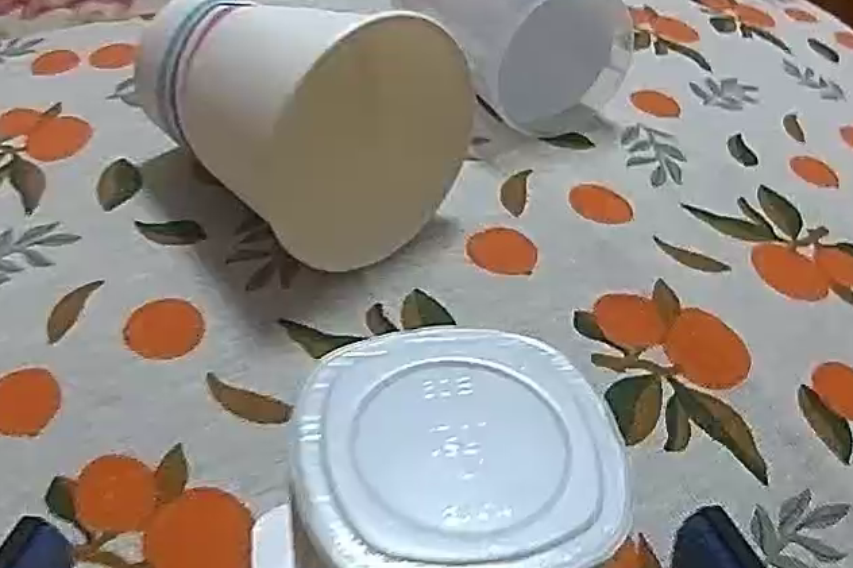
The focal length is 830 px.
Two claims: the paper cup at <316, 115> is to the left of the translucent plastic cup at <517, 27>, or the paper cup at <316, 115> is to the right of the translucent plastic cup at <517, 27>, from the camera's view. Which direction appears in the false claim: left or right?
Right.
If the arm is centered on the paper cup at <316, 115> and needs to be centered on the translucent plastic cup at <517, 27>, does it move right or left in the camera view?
Right.
